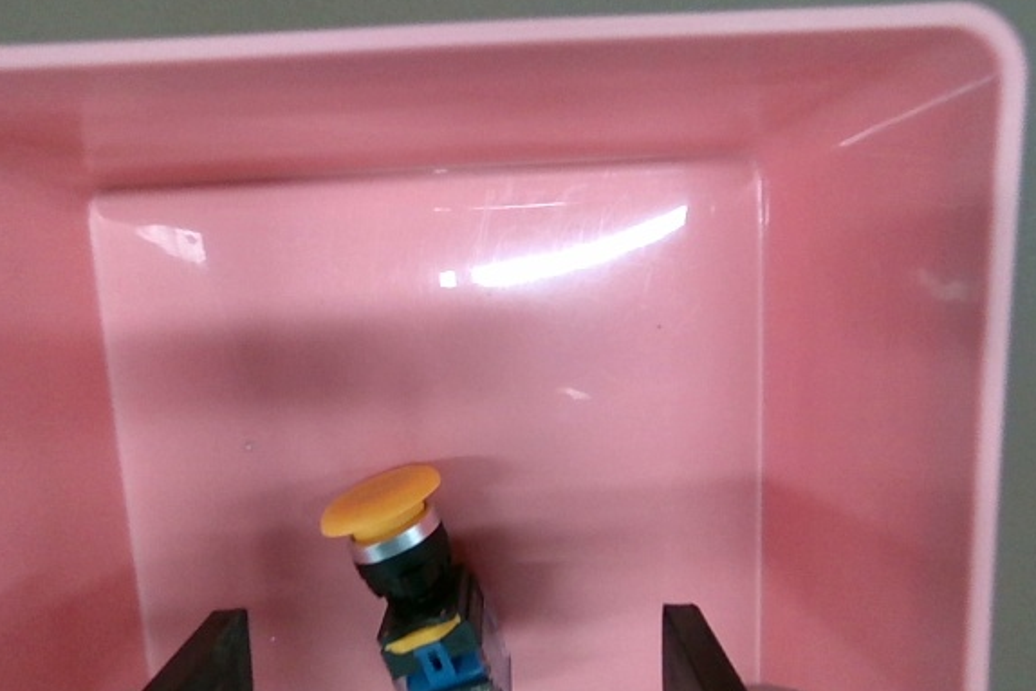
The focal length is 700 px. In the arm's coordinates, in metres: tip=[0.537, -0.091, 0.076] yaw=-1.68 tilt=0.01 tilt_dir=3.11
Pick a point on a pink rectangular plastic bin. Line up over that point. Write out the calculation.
Pink rectangular plastic bin: at (665, 276)
Going straight down, the gripper lands at: (468, 511)
Offset right in the image ≈ 0.065 m
Offset up in the image ≈ 0.080 m
Image right, in the arm's axes = (cos(yaw), sin(yaw)) = (cos(-1.68), sin(-1.68)) = (-0.109, -0.994)
Image up, in the arm's axes = (-sin(yaw), cos(yaw)) = (0.994, -0.109)
Move = offset right × image right + offset up × image up = 0.065 × (-0.109, -0.994) + 0.080 × (0.994, -0.109) = (0.072, -0.073) m
Target = tip + move = (0.537, -0.091) + (0.072, -0.073) = (0.609, -0.164) m
Length of the move = √(0.072² + (-0.073)²) = 0.103 m
Already lined up (within 0.02 m)? 0.103 ≥ 0.02, so no
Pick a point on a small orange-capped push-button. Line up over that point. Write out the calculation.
Small orange-capped push-button: at (383, 506)
Going straight down, the gripper lands at: (468, 511)
Offset right in the image ≈ -0.024 m
Offset up in the image ≈ 0.015 m
Image right, in the arm's axes = (cos(yaw), sin(yaw)) = (cos(-1.68), sin(-1.68)) = (-0.109, -0.994)
Image up, in the arm's axes = (-sin(yaw), cos(yaw)) = (0.994, -0.109)
Move = offset right × image right + offset up × image up = -0.024 × (-0.109, -0.994) + 0.015 × (0.994, -0.109) = (0.018, 0.022) m
Target = tip + move = (0.537, -0.091) + (0.018, 0.022) = (0.555, -0.069) m
Length of the move = √(0.018² + 0.022²) = 0.028 m
Already lined up (within 0.02 m)? 0.028 ≥ 0.02, so no
